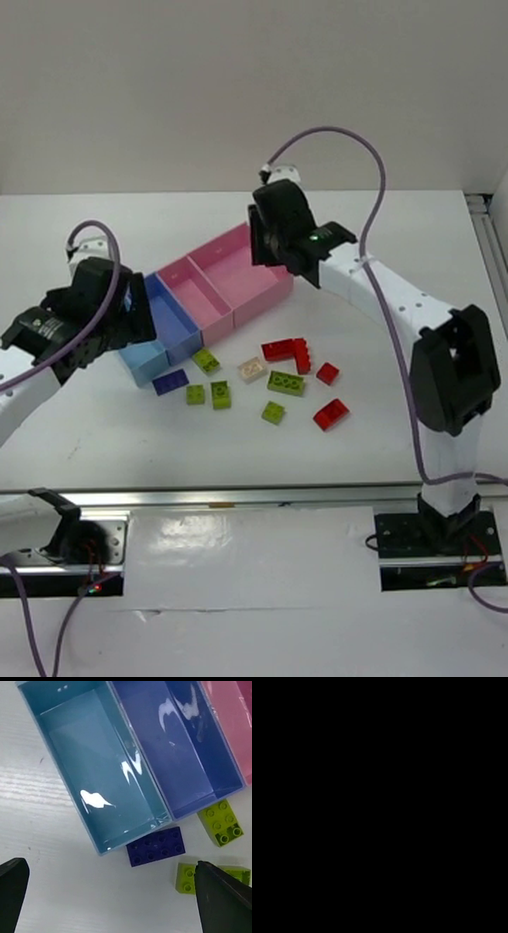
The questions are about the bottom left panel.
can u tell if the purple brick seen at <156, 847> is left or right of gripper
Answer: Right, that's it.
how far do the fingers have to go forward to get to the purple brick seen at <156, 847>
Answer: 4.7 in in the pointing direction.
